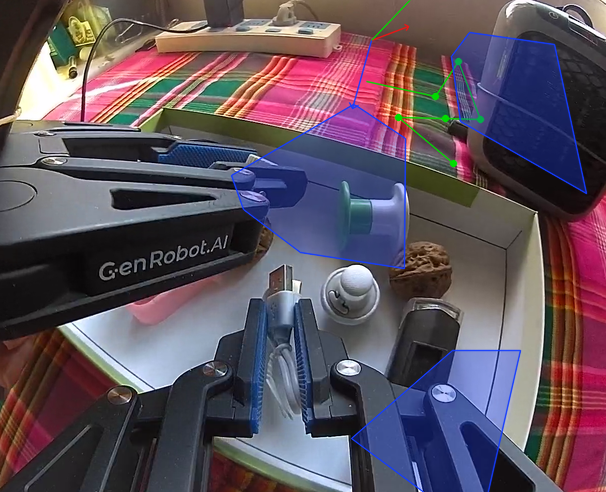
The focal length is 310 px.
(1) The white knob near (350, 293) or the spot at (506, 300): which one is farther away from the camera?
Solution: The spot at (506, 300).
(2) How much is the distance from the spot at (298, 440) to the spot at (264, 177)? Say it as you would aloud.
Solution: Four inches.
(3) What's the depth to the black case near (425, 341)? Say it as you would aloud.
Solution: Four inches.
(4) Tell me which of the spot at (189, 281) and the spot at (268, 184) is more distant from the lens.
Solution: The spot at (268, 184).
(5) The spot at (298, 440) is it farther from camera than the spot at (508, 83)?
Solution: No.
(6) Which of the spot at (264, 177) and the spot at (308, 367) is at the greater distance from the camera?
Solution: The spot at (264, 177).
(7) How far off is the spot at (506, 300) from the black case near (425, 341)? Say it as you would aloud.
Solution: Three inches.
